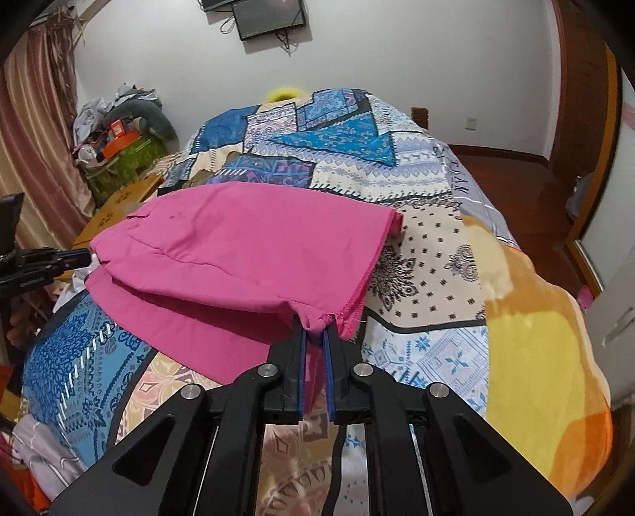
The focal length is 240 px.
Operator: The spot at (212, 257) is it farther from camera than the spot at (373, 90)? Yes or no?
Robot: no
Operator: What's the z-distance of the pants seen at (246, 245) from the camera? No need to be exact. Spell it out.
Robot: eight inches
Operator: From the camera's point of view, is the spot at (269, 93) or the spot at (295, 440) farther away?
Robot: the spot at (269, 93)
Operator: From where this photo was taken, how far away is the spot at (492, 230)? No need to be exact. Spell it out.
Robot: twelve inches
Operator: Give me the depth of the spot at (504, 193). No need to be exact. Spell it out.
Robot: forty-four inches
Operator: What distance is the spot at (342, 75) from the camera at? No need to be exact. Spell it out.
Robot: forty-six inches
